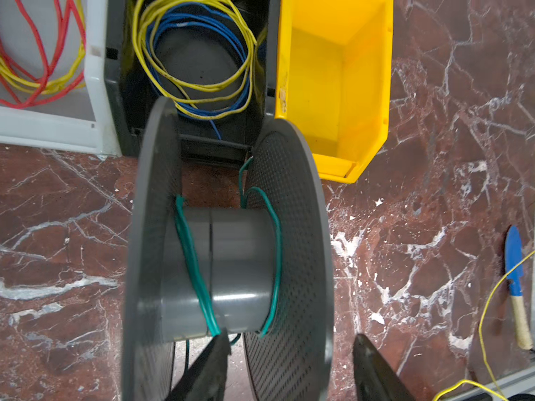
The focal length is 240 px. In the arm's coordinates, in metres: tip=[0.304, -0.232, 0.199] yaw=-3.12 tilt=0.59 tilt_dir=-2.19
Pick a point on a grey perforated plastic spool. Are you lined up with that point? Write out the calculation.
Grey perforated plastic spool: at (308, 289)
Spot straight below the gripper: (257, 307)
Error right in the picture ≈ 0.013 m
Error up in the picture ≈ 0.019 m
Picture right, in the arm's axes = (cos(yaw), sin(yaw)) = (cos(-3.12), sin(-3.12)) = (-1.000, -0.022)
Picture up, in the arm's axes = (-sin(yaw), cos(yaw)) = (0.022, -1.000)
Move = error right × picture right + error up × picture up = 0.013 × (-1.000, -0.022) + 0.019 × (0.022, -1.000) = (-0.013, -0.019) m
Target = tip + move = (0.304, -0.232) + (-0.013, -0.019) = (0.291, -0.251) m
Distance to move = √((-0.013)² + (-0.019)²) = 0.023 m
Lined up (within 0.02 m)? 0.023 ≥ 0.02, so no
